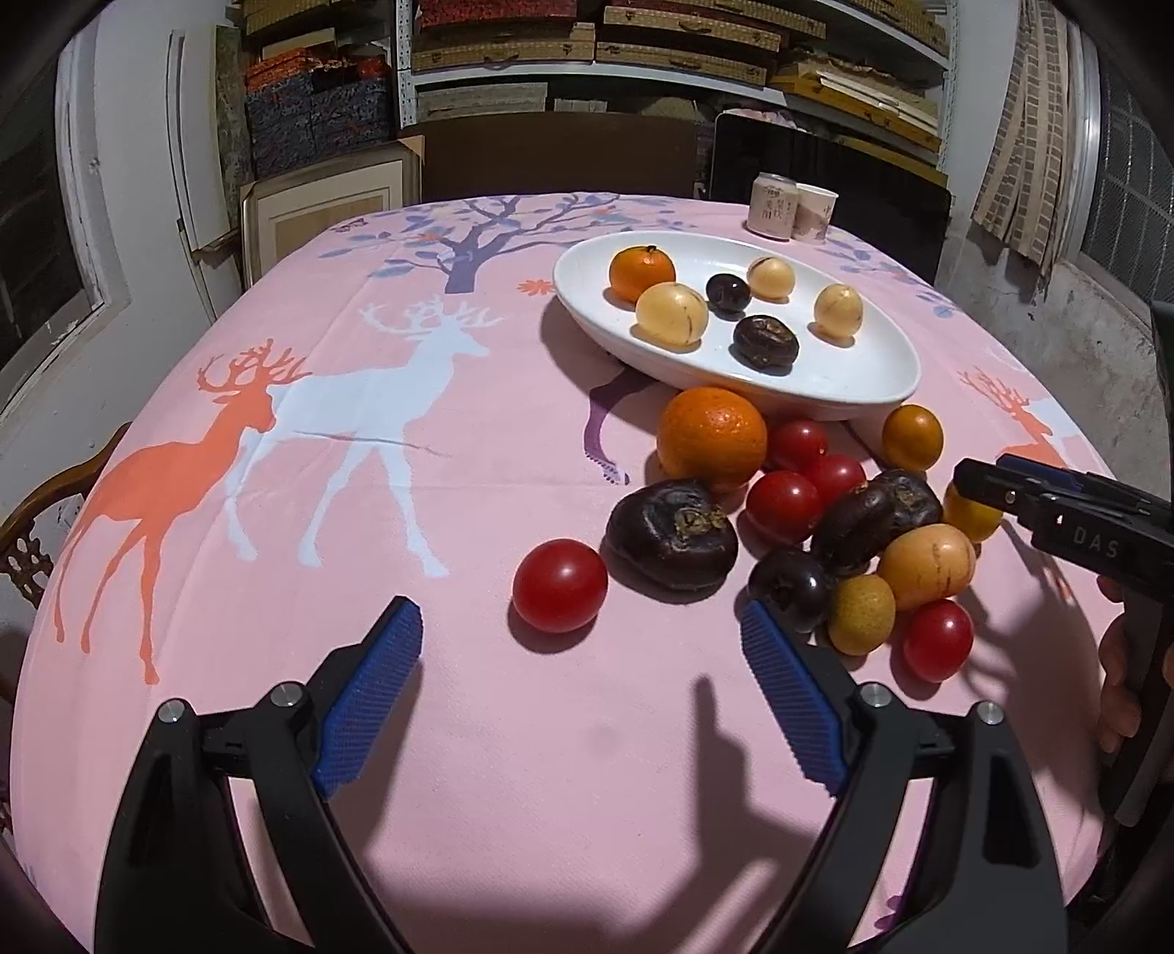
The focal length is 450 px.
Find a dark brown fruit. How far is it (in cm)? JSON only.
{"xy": [670, 531], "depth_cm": 15.1}
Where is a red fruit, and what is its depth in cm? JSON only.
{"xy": [560, 581], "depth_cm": 13.1}
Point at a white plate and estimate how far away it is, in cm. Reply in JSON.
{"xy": [833, 382], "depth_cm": 24.7}
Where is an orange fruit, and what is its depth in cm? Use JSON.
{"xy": [711, 435], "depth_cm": 16.6}
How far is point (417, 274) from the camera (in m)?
0.349
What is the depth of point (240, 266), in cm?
110.3
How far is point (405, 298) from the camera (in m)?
0.314
